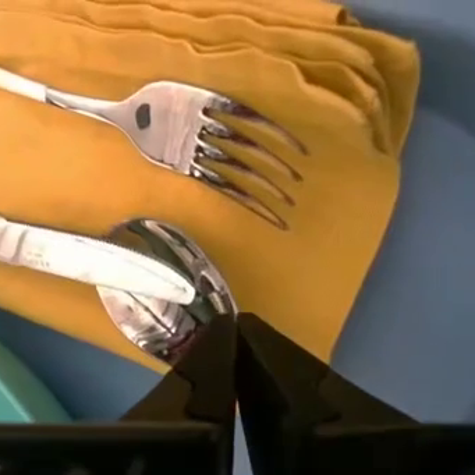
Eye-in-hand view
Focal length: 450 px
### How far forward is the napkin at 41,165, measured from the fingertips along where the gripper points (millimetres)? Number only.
60

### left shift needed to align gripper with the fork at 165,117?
Yes.

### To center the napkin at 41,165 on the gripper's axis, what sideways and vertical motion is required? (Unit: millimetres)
left: 61, then up: 30

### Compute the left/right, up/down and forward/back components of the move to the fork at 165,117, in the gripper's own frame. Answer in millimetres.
left: 17, then up: 47, then forward: 38

